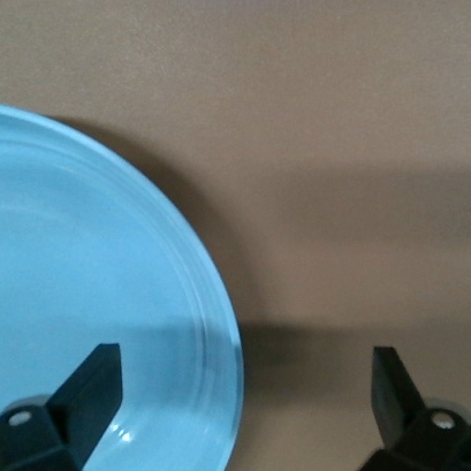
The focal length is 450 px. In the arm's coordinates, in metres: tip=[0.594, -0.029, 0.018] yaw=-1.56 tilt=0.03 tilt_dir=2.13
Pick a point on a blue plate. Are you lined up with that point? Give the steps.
Blue plate: at (36, 264)
Going straight down, the gripper lands at: (255, 334)
Offset right in the image ≈ -0.086 m
Offset up in the image ≈ 0.032 m
Image right, in the arm's axes = (cos(yaw), sin(yaw)) = (cos(-1.56), sin(-1.56)) = (0.011, -1.000)
Image up, in the arm's axes = (-sin(yaw), cos(yaw)) = (1.000, 0.011)
Move = offset right × image right + offset up × image up = -0.086 × (0.011, -1.000) + 0.032 × (1.000, 0.011) = (0.031, 0.086) m
New position = tip + move = (0.594, -0.029) + (0.031, 0.086) = (0.625, 0.057) m
Distance to move = √(0.031² + 0.086²) = 0.091 m
Lined up (within 0.02 m)? 0.091 ≥ 0.02, so no
